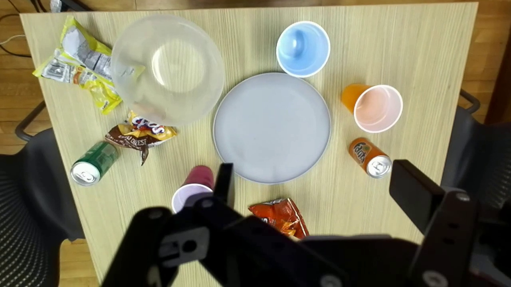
(1) Based on the image, is the orange can seen at x=371, y=158 more than 14 cm across?
Solution: No
(2) Pick the red chip bag seen at x=277, y=211 as your reference: is the orange plastic cup seen at x=373, y=102 to the left or to the right in the frame?
Solution: right
(3) Horizontal direction for moving the grey plate seen at x=272, y=118 to the orange can seen at x=371, y=158? (left/right)
Solution: right
(4) Vertically in the frame, which direction is the red chip bag seen at x=277, y=211 from the grey plate seen at x=272, y=118: down or up?
Solution: down
